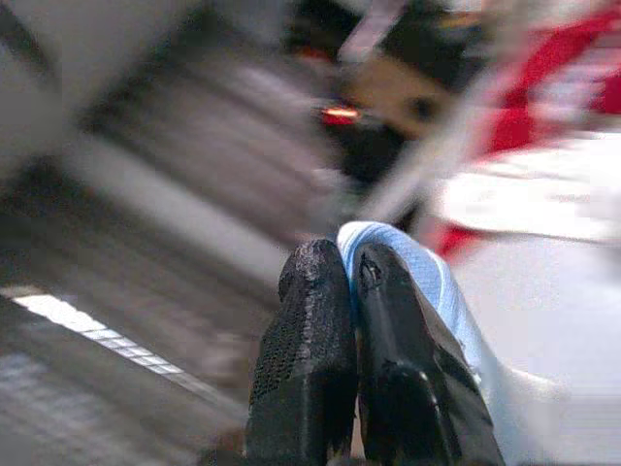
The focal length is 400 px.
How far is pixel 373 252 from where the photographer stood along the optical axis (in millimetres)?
83

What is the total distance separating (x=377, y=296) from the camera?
6.9 centimetres

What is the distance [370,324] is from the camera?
6.6cm

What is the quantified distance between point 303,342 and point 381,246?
32 mm

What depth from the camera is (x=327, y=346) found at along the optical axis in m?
0.06

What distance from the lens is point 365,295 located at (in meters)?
0.07

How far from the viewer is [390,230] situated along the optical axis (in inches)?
4.40

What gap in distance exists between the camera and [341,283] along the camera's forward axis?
0.07 metres

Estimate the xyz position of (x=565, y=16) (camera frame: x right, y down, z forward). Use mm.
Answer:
(405, -345, 621)

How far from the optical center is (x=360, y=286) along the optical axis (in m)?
0.08

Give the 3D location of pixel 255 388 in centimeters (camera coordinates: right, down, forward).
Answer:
(-0.8, 2.4, 6.0)

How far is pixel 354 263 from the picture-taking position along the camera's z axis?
0.09 metres

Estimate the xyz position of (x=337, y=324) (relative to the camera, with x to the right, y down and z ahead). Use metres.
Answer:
(0.004, 0.015, 0.064)

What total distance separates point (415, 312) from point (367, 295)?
0.01m
